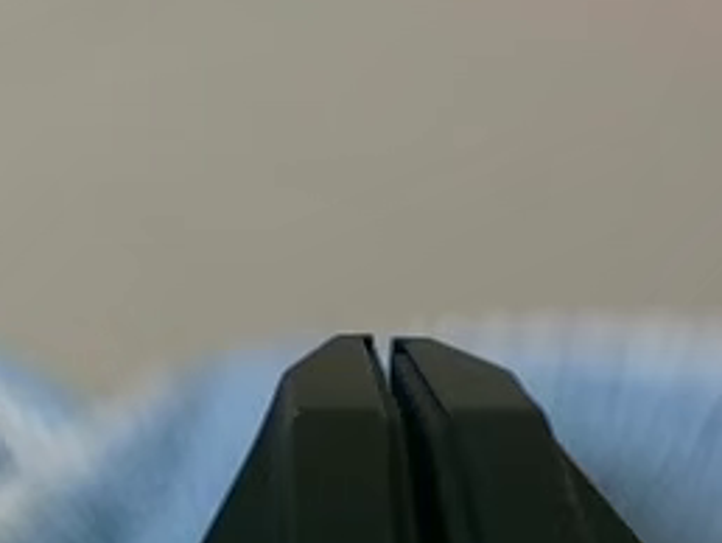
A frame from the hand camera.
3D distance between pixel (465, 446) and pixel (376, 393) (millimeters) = 10
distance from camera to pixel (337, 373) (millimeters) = 84
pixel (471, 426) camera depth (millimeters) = 77
